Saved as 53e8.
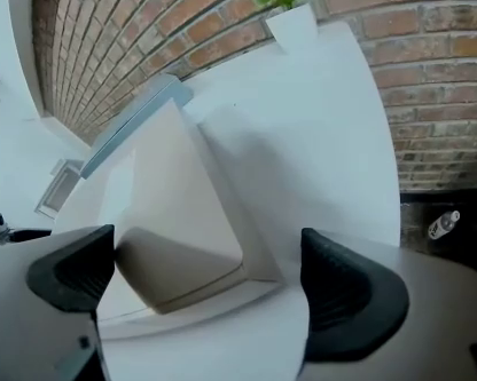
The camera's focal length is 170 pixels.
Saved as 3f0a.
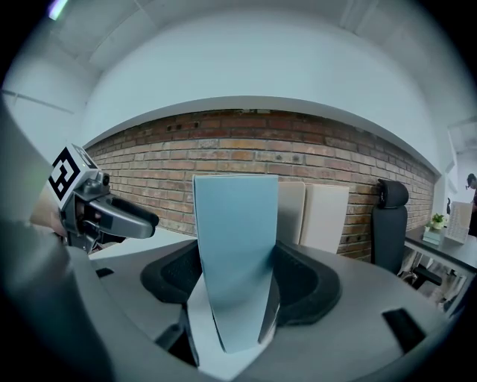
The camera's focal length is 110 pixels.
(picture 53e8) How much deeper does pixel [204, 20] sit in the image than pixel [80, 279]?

8.2 inches

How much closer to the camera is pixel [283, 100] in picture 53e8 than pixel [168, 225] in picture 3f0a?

16.2 inches

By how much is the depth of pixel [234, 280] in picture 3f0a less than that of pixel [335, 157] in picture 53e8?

2.2 inches

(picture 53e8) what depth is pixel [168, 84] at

11.0 inches

